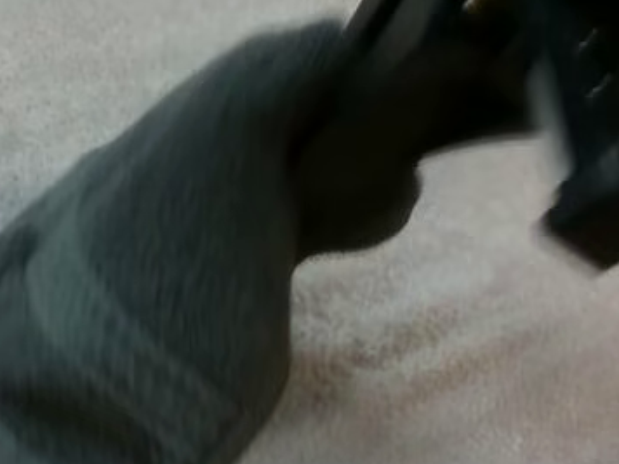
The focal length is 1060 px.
is the camera less than 10 cm away from the spot at pixel (411, 145)
Answer yes or no. no
I'd like the distance from the camera to the spot at pixel (550, 155). 70.2 cm
From this vantage point, how far off is the spot at pixel (122, 294)? 27.0 cm
